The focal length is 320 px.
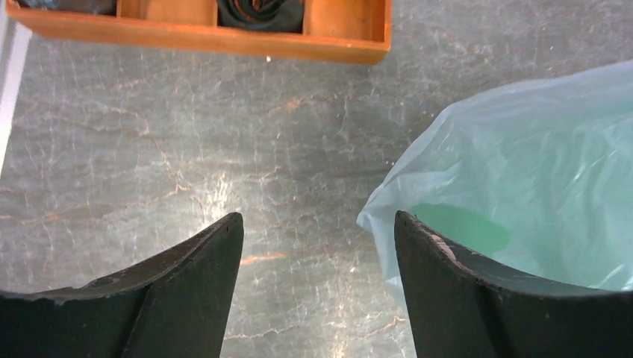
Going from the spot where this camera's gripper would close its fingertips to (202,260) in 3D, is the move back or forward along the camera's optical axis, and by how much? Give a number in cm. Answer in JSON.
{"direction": "back", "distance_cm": 5.1}

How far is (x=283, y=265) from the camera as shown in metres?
0.358

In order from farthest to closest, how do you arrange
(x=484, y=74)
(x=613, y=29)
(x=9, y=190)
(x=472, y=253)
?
(x=613, y=29) > (x=484, y=74) > (x=9, y=190) > (x=472, y=253)

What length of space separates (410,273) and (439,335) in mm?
30

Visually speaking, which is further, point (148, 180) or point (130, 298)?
point (148, 180)

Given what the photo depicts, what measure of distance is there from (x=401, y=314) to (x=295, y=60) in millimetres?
319

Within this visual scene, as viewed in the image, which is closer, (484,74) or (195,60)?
(195,60)

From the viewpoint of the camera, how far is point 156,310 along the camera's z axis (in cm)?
7.1

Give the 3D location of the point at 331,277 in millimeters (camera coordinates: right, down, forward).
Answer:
(11, 110, 367)

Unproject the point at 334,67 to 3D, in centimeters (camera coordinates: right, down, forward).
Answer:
(1.4, -12.8, 36.7)

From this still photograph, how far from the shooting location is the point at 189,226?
342 millimetres

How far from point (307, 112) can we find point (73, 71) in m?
0.241

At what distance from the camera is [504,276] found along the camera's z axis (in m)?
0.077

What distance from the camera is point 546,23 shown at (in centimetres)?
41.2

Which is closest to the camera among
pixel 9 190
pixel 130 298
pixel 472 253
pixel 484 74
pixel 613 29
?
pixel 130 298

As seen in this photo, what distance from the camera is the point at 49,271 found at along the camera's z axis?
1.052 feet

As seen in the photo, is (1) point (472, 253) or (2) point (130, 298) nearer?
(2) point (130, 298)

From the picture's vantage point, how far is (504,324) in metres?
0.060

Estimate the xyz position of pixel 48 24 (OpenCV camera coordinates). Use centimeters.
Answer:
(-24.7, -14.1, 29.0)

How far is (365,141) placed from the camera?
0.373 meters

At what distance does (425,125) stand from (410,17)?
130 millimetres

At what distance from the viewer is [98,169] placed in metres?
0.327

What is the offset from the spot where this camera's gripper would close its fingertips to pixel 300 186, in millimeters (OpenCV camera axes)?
(-22, -11, 212)

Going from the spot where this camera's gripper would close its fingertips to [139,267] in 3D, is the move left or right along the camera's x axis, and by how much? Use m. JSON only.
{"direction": "left", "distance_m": 0.047}

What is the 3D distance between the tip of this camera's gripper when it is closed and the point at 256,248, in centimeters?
22.3

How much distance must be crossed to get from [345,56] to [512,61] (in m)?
0.223

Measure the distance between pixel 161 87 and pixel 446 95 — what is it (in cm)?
32.4
